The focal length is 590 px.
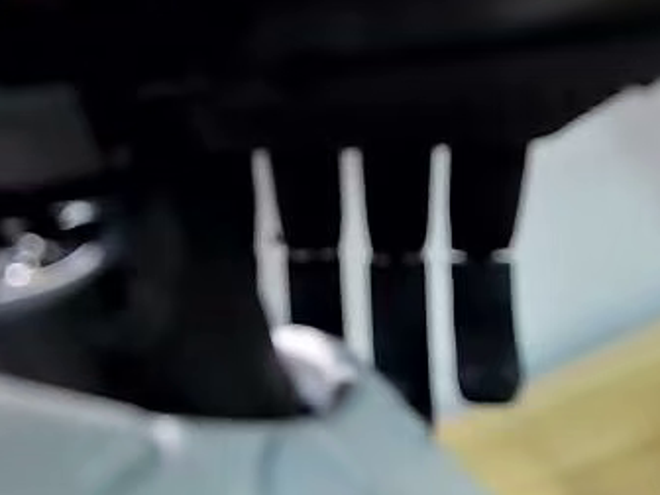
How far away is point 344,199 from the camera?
0.135 meters

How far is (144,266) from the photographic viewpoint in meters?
0.064

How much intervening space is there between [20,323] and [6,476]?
0.048 feet

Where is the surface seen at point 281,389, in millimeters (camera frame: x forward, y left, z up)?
(78, 6, -19)

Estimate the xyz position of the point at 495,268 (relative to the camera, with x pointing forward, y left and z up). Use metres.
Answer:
(0.125, -0.036, -0.005)

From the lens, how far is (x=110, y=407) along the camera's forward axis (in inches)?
2.64

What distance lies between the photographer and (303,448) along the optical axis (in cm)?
7.1

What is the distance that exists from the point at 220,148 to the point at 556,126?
0.038 m

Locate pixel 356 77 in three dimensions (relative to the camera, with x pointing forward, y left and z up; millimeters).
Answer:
(55, -3, 16)

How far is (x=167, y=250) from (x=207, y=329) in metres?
0.010

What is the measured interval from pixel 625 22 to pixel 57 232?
0.189 feet

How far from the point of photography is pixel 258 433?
6.9 cm

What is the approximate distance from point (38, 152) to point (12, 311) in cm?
1.6

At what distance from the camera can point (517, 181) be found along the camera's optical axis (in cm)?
11.6

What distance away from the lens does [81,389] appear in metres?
0.065

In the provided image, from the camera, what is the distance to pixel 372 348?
0.422ft

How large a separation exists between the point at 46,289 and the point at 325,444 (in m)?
0.036

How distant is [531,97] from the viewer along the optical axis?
5.9cm
